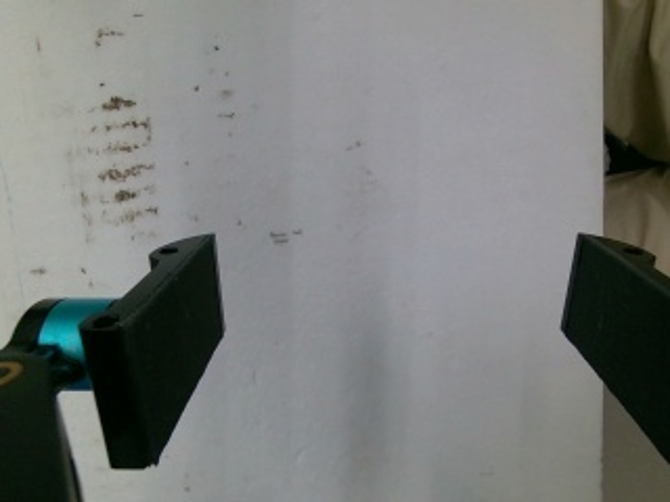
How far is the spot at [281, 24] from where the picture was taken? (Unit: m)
0.218 m.
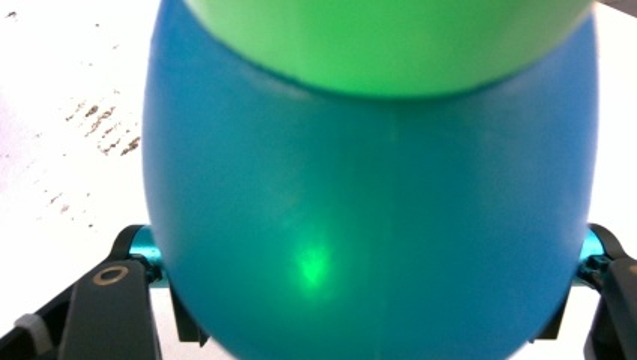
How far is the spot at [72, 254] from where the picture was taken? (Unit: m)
0.191 m.
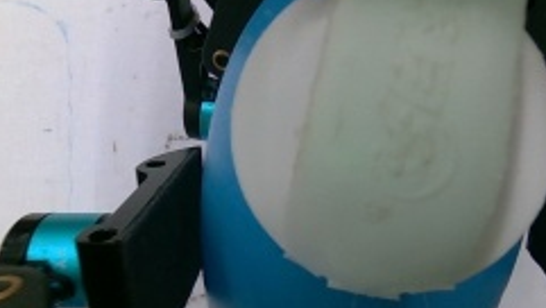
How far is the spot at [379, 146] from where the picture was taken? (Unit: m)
0.061 m.
